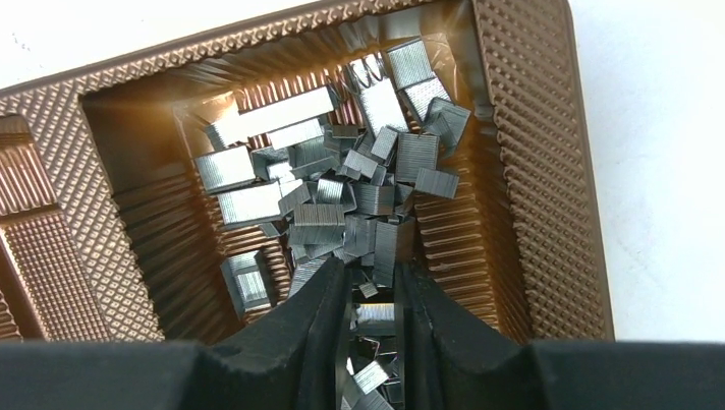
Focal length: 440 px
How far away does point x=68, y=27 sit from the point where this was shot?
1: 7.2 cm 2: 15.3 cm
2
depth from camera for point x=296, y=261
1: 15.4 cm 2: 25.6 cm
1
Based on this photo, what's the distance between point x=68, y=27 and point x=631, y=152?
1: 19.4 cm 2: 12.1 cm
1
